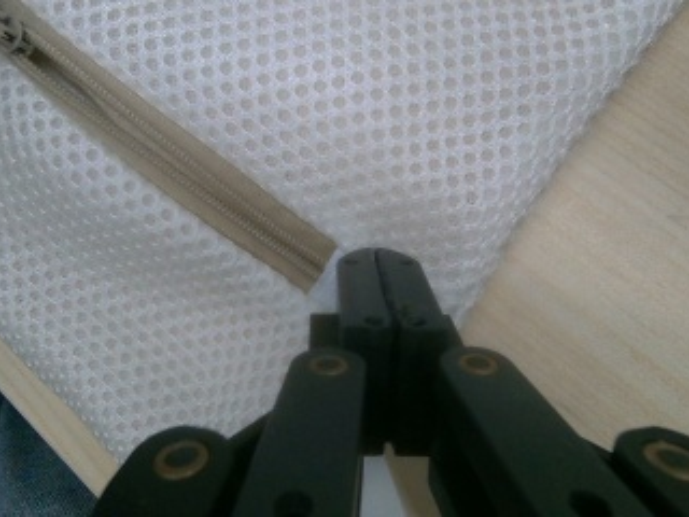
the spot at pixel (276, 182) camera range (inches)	4.3
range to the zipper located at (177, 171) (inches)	4.3
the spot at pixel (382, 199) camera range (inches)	4.2
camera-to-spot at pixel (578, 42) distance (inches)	4.1
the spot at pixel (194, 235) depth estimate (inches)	4.3
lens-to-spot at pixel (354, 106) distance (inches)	4.2
